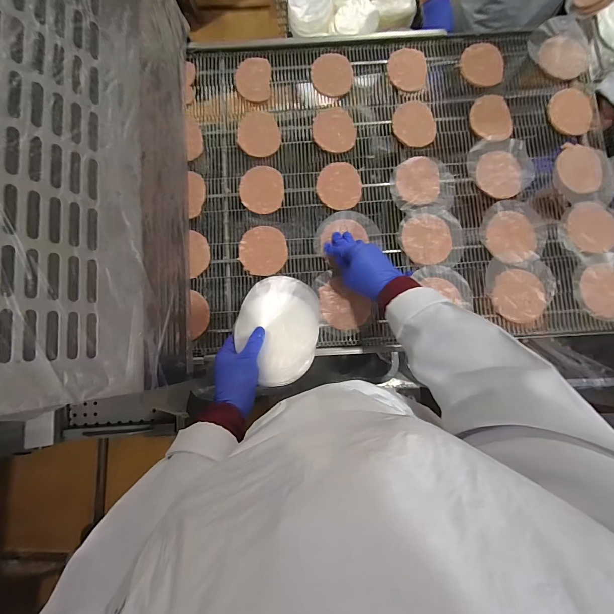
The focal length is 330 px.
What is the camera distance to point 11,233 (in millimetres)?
311

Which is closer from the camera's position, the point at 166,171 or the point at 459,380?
the point at 459,380

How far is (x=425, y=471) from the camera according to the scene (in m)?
0.189

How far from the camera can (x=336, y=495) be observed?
161mm

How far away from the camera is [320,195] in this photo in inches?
24.26

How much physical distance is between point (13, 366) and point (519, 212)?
755 millimetres

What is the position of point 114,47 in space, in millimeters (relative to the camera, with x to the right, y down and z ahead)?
(-247, -332, 420)

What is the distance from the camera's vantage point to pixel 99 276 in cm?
37.2

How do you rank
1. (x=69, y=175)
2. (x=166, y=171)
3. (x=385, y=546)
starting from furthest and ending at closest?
(x=166, y=171) → (x=69, y=175) → (x=385, y=546)

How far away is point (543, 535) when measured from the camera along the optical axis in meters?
0.154

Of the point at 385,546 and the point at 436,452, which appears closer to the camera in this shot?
the point at 385,546

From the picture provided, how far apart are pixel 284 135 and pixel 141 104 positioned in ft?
0.885

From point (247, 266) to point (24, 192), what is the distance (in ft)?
1.084

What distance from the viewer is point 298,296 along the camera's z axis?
522 millimetres

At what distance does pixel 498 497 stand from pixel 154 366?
1.272ft

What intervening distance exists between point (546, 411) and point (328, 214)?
1.493ft

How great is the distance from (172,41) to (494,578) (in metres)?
0.766

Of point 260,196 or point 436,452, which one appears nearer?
point 436,452

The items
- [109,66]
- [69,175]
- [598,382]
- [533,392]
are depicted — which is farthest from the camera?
[598,382]

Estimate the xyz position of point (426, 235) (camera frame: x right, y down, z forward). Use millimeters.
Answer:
(220, -131, 602)

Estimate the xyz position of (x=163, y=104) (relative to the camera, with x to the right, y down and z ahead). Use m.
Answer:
(-0.222, -0.312, 0.505)

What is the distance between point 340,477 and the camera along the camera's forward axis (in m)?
0.178

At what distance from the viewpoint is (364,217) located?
0.611m
